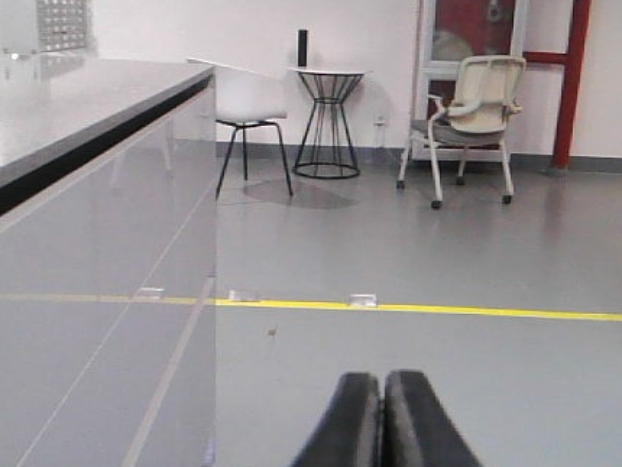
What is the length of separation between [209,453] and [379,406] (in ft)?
5.47

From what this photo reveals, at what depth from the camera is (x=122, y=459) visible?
0.88m

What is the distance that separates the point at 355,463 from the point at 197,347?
1346 mm

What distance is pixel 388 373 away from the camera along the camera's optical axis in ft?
7.00

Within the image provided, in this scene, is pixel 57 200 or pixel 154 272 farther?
pixel 154 272

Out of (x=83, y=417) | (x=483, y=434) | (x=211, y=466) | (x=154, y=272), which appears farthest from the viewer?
(x=483, y=434)

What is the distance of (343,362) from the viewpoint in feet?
7.37

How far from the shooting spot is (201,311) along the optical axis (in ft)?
4.65

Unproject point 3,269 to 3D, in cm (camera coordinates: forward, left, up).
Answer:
(53.6, 22.4, -2.6)

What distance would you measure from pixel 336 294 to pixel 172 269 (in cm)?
170.9

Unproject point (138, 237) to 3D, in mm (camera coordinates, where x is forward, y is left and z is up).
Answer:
(911, 217, -5)

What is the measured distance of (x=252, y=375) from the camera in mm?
2146

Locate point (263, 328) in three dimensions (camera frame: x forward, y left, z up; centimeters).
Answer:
(246.2, 16.1, -32.7)

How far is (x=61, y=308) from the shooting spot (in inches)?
25.87

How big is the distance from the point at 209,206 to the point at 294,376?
2.790ft

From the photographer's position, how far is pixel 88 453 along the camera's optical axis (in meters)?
0.76

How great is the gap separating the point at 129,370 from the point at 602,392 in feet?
5.43

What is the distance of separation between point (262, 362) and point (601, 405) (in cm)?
100.9

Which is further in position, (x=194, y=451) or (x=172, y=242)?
(x=194, y=451)

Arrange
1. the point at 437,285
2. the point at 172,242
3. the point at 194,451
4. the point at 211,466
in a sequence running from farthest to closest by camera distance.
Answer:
the point at 437,285 → the point at 211,466 → the point at 194,451 → the point at 172,242

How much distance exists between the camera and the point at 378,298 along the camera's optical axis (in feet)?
9.05

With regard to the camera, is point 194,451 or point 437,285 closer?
point 194,451

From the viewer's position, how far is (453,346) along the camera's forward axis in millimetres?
2376
